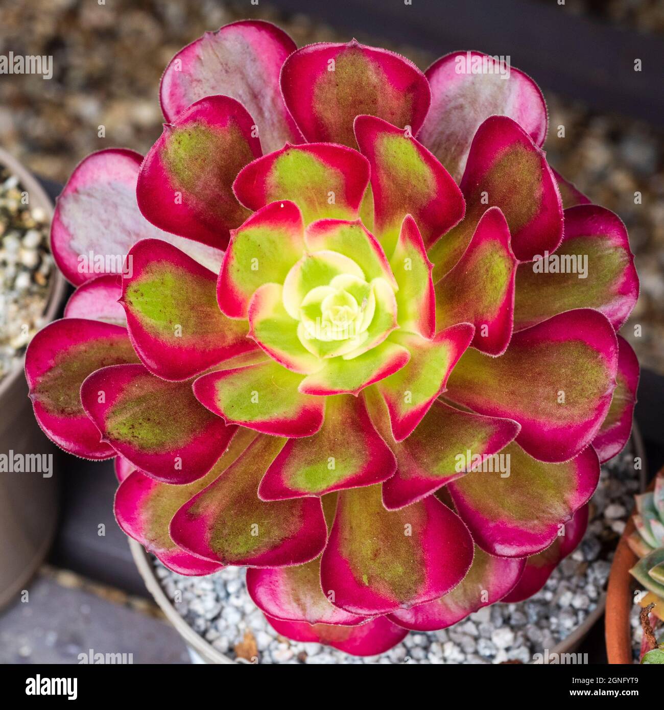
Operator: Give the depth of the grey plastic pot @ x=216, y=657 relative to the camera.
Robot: 15.0 in
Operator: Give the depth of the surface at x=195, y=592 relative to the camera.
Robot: 15.5 in
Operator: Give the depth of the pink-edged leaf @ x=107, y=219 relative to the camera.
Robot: 14.0 in
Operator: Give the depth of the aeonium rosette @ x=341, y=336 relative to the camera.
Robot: 13.2 in
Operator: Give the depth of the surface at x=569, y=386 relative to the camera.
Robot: 12.4 in
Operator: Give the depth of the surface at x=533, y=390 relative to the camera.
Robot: 12.7 in
